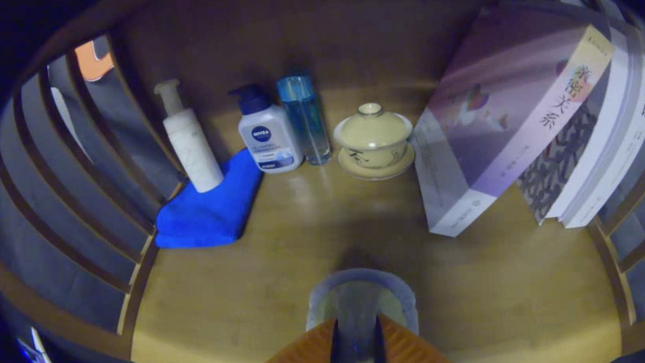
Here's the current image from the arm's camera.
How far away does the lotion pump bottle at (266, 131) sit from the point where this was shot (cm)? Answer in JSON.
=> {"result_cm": 27.3}
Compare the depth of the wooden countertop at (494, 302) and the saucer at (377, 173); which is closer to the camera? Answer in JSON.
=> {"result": "wooden countertop"}
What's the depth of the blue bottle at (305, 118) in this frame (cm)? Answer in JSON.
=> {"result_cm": 27.2}
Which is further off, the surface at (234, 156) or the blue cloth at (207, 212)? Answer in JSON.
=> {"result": "surface at (234, 156)"}
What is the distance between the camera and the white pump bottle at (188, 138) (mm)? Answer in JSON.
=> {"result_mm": 282}
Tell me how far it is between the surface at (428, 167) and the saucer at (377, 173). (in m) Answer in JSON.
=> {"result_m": 0.056}
